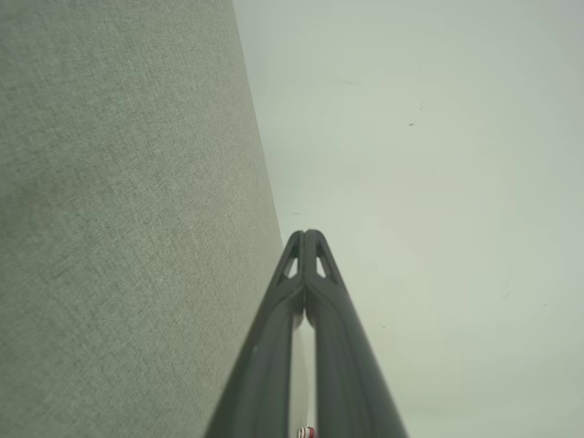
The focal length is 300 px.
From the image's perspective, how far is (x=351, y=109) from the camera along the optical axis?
18.16 inches

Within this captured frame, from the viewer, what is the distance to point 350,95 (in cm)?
45.5

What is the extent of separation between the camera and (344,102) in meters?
0.459

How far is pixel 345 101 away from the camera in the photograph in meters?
0.458
